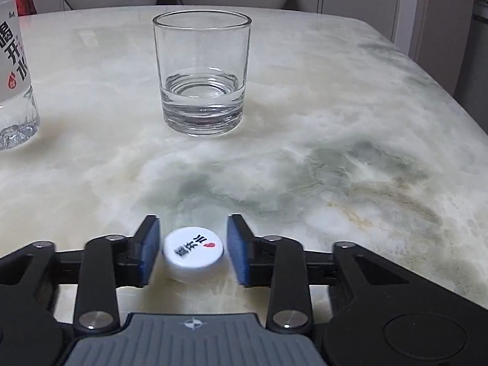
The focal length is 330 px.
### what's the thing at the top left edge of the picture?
a clear bottle with a label

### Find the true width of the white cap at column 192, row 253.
Roughly 2.5 cm.

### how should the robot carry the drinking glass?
keep it upright and grip it gently

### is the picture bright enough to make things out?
yes, the scene is evenly lit and easy to make out, though a bit soft and grainy.

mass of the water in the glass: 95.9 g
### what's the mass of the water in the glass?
95.9 g

